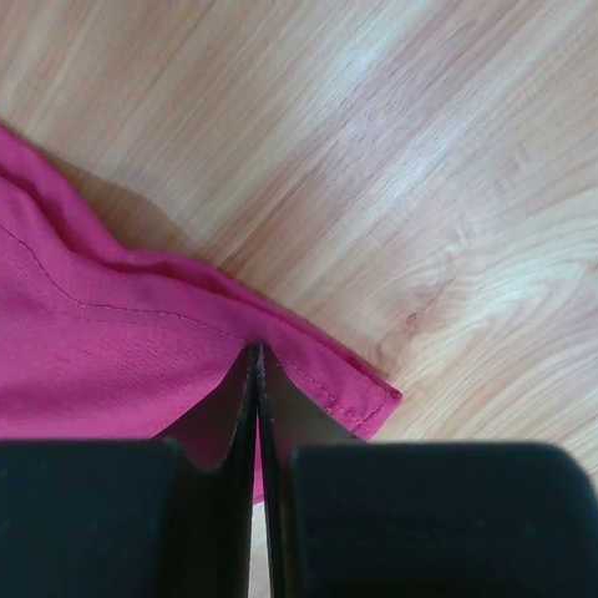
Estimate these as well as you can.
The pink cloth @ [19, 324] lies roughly 72 mm from the fingertips.
